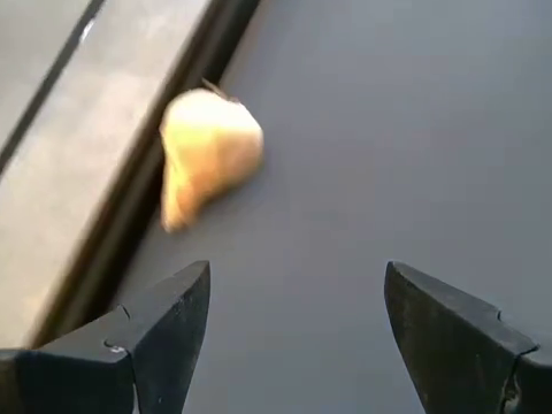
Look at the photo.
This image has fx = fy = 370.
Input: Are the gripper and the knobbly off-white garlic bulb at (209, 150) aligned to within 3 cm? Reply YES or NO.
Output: NO
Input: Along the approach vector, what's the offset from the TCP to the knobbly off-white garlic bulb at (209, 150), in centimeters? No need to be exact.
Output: about 6 cm
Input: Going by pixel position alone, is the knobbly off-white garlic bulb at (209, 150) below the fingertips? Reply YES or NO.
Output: NO
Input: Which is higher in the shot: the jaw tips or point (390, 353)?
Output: the jaw tips
